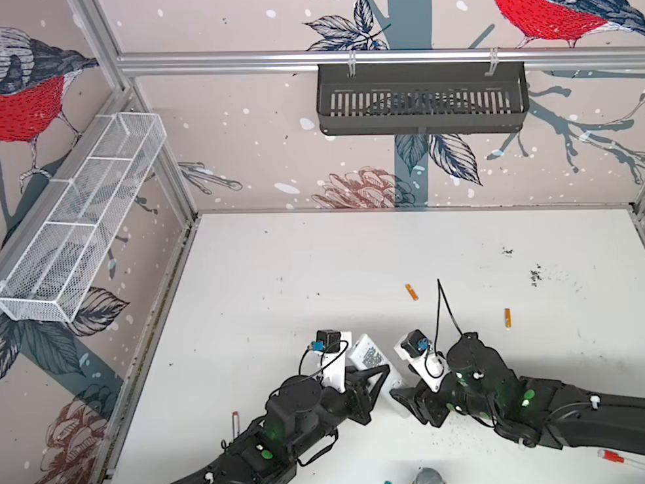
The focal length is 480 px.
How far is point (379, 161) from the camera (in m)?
1.192
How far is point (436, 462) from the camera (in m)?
0.850
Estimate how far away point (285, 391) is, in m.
0.632
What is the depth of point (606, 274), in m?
1.111
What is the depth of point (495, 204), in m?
1.281
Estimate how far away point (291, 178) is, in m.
1.234
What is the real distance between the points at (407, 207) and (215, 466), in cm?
85.0
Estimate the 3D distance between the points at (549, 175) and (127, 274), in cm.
103.1
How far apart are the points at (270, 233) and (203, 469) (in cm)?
73.0
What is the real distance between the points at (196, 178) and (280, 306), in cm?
42.9
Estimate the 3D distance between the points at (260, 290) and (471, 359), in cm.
62.2
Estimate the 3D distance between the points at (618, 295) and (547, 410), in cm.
57.8
